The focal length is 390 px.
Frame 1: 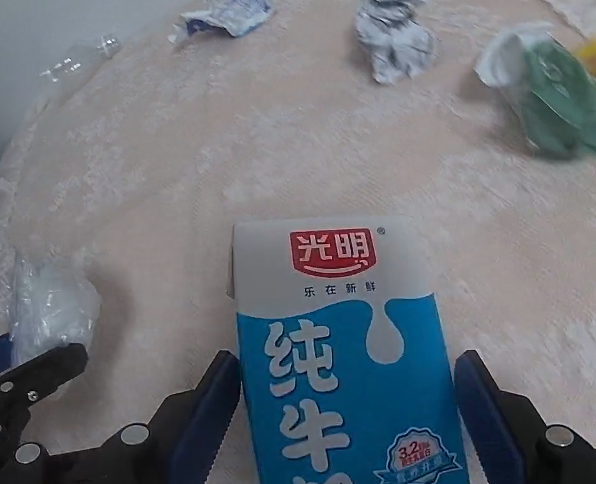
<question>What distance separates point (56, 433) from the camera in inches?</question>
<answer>8.8 inches</answer>
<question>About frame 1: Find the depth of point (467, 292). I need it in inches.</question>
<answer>6.3 inches</answer>
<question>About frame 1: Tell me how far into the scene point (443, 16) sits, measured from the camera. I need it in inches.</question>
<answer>9.7 inches</answer>
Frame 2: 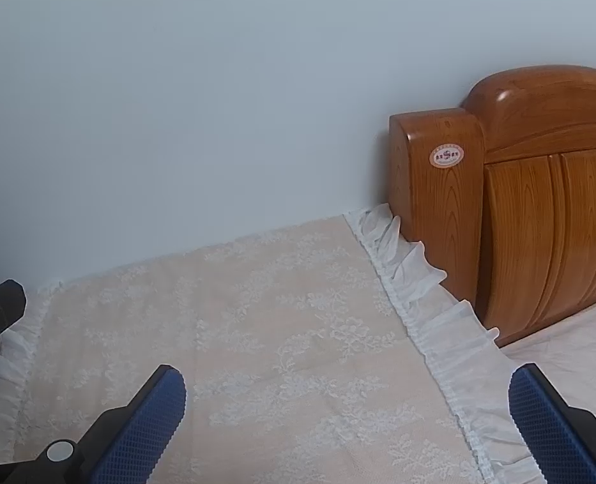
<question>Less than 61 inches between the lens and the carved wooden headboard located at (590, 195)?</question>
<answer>yes</answer>
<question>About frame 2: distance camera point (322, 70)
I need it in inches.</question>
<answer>21.8 inches</answer>
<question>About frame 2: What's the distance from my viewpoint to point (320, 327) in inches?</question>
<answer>20.2 inches</answer>
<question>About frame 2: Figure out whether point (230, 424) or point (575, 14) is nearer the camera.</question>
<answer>point (230, 424)</answer>
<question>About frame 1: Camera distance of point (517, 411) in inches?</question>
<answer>2.9 inches</answer>
